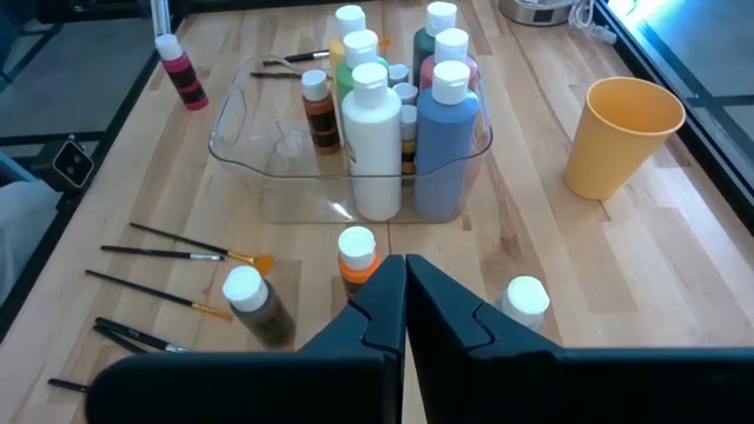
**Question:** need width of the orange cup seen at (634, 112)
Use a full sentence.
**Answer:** The orange cup seen at (634, 112) has a width of 7.6 centimetres.

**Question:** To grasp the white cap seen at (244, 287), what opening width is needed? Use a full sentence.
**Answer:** The physical width of the white cap seen at (244, 287) comes out to 3.2 centimetres.

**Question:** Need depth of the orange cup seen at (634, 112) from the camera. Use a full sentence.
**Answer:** The estimated depth of the orange cup seen at (634, 112) from the camera is 37.3 centimetres.

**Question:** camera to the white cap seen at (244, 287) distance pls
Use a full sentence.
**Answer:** The distance between the camera and the white cap seen at (244, 287) comes out to 26.1 centimetres.

